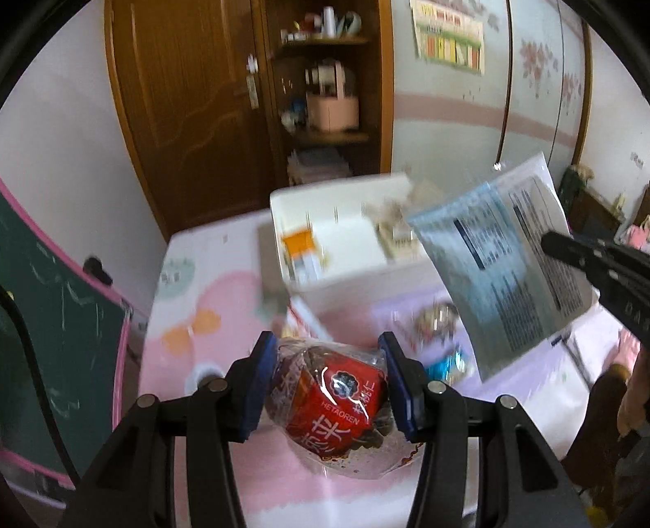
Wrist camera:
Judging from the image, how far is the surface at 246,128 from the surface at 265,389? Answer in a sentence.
They're about 148.8 centimeters apart.
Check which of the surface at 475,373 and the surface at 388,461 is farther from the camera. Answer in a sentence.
It's the surface at 475,373.
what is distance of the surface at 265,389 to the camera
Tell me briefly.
Somewhere near 8.8 centimeters.
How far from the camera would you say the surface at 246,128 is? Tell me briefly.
About 125.0 centimeters.
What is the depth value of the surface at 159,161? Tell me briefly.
118.3 centimeters.
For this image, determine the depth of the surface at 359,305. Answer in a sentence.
The camera is 36.4 centimeters from the surface at 359,305.
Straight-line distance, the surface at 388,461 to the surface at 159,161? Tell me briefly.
About 165.4 centimeters, straight-line.
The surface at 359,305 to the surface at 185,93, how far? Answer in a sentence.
The distance is about 143.2 centimeters.
